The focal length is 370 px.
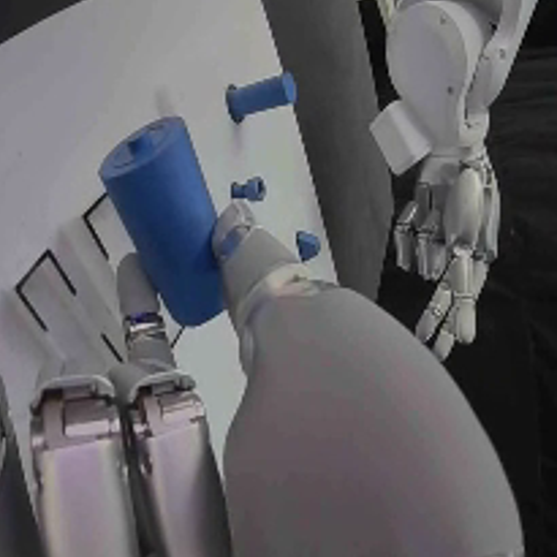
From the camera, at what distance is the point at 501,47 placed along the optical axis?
0.840 feet

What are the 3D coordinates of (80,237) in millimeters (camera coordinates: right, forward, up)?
(-85, 142, 16)

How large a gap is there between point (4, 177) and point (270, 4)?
273 mm

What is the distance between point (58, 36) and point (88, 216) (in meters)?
0.072

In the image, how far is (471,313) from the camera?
0.327 metres

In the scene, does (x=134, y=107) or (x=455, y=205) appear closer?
(x=134, y=107)

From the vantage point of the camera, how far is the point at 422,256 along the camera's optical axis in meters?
0.379

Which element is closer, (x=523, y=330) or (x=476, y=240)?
(x=476, y=240)

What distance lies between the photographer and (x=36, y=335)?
12.3cm

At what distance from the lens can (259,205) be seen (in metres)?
0.267

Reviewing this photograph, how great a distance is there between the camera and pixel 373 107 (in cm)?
62.2

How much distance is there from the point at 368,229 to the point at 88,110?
46.7cm

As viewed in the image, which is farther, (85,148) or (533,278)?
(533,278)

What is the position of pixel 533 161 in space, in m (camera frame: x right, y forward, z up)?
(0.979, 1.200, 0.374)

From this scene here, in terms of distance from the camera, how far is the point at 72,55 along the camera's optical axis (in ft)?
0.455

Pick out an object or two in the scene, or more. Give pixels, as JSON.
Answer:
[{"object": "blue cylinder", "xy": [169, 213]}]

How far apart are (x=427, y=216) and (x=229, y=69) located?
0.828 ft

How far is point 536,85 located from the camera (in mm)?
1630
